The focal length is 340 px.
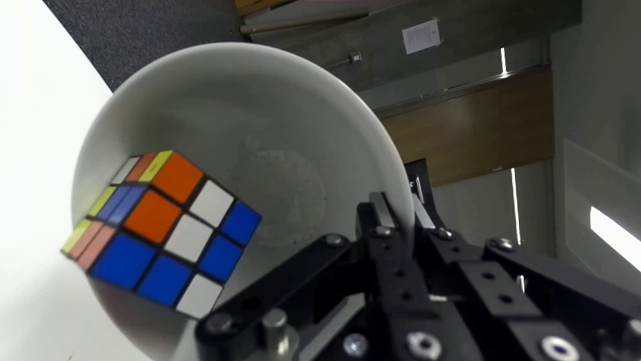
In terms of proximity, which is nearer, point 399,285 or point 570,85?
point 399,285

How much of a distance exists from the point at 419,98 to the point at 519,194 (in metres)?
1.649

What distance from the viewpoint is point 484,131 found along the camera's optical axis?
3601 millimetres

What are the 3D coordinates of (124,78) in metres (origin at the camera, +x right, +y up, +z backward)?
(-0.841, 0.445, -1.511)

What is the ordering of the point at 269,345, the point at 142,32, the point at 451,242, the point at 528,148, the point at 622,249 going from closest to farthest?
the point at 269,345 < the point at 451,242 < the point at 142,32 < the point at 622,249 < the point at 528,148

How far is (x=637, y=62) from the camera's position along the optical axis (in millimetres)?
2558

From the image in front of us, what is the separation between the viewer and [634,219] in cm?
293.0

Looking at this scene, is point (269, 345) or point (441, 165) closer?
point (269, 345)

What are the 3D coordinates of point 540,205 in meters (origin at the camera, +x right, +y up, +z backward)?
(2.592, -0.291, -3.957)

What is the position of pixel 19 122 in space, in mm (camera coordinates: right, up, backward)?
(-206, 40, -240)

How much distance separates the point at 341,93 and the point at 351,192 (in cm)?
6.7

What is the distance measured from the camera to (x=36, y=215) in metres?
0.233

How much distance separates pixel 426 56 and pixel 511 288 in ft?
11.798

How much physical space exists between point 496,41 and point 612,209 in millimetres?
1874

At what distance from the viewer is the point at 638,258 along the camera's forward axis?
296.9cm

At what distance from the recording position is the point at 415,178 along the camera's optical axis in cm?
240.9

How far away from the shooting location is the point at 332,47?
11.039 feet

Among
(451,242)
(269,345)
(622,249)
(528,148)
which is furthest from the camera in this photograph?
(528,148)

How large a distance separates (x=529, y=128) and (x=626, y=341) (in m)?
4.128

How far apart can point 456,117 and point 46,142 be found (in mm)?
3757

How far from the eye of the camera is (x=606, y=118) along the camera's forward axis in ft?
9.658

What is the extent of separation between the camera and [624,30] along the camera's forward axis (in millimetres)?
2593

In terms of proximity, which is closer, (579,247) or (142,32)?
(142,32)
